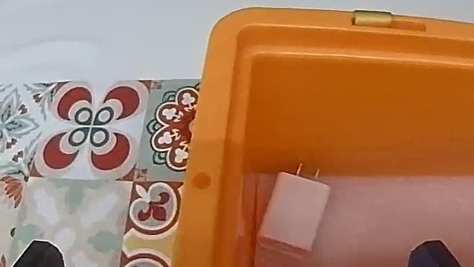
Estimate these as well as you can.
(1) Depth-wise, which is further back, the white plug adapter near <294, 212> or the worktop near <97, 7>?
Solution: the worktop
(2) How wide must the gripper open to fit around the white plug adapter near <294, 212>? Don't use digits.
Solution: four centimetres
(3) Can you measure the worktop near <97, 7> to the white plug adapter near <294, 212>? Don't use digits.
Solution: thirty-two centimetres
